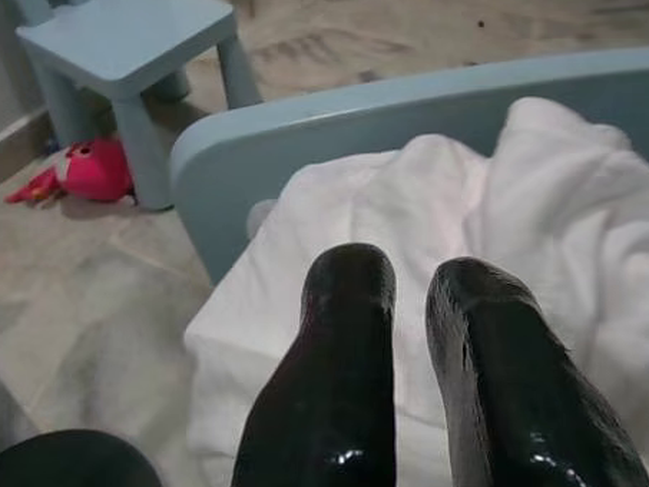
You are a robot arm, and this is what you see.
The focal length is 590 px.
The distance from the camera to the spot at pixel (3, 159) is 46 inches.
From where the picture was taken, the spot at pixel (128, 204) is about 45 inches away.
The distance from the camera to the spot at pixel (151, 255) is 42 inches.
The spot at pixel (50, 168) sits 46 inches from the camera.
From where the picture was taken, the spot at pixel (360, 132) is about 12 inches away.
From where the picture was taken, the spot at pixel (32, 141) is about 47 inches away.
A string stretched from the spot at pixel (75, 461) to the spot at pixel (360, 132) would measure 29 inches.
